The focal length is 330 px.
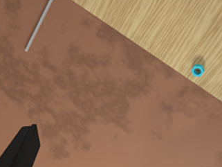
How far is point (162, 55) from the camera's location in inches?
11.49

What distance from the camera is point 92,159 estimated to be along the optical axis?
15.10 inches

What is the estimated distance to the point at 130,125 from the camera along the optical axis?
340 millimetres

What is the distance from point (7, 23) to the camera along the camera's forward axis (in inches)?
13.45

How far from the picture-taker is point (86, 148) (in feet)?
1.245

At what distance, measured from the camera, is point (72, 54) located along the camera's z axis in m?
0.329

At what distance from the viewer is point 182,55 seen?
285 mm
